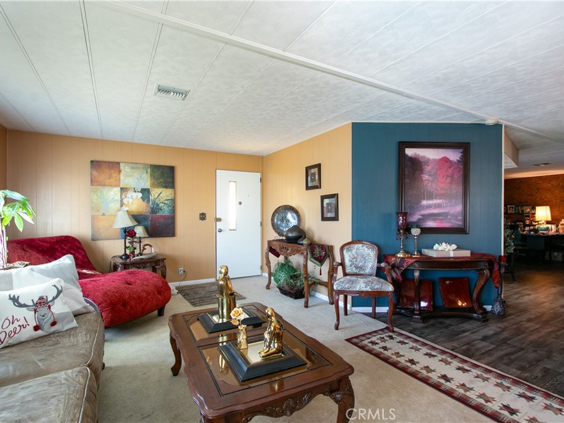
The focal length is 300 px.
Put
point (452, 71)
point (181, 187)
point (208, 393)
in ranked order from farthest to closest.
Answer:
point (181, 187) > point (452, 71) > point (208, 393)

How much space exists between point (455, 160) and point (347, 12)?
289cm

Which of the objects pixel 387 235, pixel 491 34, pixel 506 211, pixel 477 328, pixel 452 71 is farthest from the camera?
pixel 506 211

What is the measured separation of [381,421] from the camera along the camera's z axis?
5.83 ft

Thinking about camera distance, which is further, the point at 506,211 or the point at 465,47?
the point at 506,211

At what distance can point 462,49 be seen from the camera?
7.05 feet

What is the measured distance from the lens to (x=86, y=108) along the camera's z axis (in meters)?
3.43

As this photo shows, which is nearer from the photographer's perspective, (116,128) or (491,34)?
(491,34)

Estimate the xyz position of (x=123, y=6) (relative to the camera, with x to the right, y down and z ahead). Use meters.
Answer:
(-0.91, -1.18, 1.74)

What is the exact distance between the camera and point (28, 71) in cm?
254

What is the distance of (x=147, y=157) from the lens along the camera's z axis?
5.16 meters

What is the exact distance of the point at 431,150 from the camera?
3.87 m

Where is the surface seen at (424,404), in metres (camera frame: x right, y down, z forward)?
(0.93, 1.26, 1.91)

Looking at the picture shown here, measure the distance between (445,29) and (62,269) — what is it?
3384mm

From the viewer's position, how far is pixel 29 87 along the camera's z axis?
286 cm

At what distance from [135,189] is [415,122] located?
14.5ft

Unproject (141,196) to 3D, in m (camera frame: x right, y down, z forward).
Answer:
(-2.36, -0.26, 5.08)

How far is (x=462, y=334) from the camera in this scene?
9.98 ft

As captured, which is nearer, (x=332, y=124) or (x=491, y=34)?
(x=491, y=34)

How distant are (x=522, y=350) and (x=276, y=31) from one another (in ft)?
11.2

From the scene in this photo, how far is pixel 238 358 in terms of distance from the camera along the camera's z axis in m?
1.59

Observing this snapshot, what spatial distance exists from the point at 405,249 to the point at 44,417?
374 centimetres

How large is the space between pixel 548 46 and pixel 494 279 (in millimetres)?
2508
